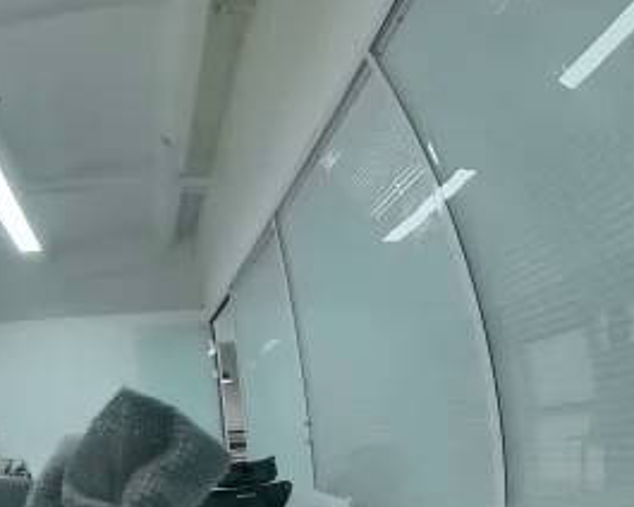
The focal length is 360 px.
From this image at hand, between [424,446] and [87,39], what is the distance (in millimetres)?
2563

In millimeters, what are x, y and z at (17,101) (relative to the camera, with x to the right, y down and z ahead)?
(-1792, -1160, 1846)

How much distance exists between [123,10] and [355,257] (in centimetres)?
181.4

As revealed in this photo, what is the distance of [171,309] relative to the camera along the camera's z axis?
11.950ft

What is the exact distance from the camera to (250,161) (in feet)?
8.114

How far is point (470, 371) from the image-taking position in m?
1.020

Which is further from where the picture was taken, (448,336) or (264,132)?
(264,132)

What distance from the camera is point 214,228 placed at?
337.9cm

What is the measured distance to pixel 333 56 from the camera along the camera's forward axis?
155.6cm

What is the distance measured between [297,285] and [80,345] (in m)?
2.523

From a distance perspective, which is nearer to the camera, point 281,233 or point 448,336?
point 448,336

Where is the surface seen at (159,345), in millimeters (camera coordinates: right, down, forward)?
(-1562, 919, 3400)

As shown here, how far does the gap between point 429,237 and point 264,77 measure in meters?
1.507

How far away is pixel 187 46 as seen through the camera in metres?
2.051

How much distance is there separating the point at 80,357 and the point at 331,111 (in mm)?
3130

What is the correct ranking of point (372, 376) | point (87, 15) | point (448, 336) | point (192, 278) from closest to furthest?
point (448, 336) → point (372, 376) → point (87, 15) → point (192, 278)

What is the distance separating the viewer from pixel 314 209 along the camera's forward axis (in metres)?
1.844

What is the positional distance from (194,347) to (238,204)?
1711 mm

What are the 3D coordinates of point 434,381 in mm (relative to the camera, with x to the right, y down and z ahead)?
(370, 360, 1127)

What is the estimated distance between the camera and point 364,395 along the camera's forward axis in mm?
1424

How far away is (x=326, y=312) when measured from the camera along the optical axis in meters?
1.730

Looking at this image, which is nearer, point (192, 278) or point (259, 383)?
point (259, 383)

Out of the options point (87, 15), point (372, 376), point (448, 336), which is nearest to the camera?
point (448, 336)
